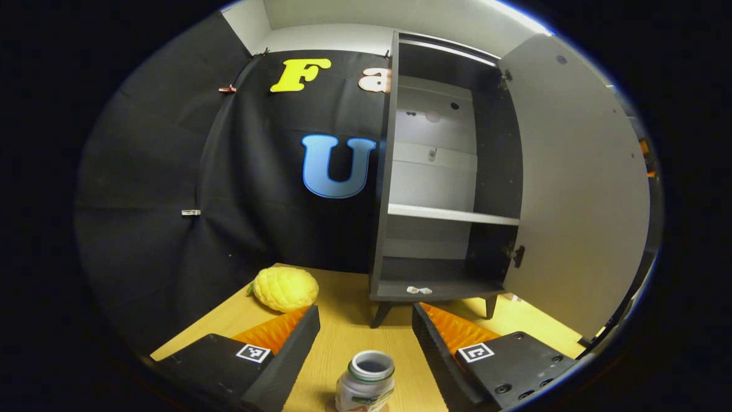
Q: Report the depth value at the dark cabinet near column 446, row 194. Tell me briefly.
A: It's roughly 676 mm from the lens.
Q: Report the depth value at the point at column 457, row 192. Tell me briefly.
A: It's roughly 678 mm from the lens.
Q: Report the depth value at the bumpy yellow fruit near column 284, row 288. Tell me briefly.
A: It's roughly 426 mm from the lens.
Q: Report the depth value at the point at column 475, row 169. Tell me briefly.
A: It's roughly 677 mm from the lens.
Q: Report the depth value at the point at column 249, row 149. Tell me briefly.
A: It's roughly 749 mm from the lens.
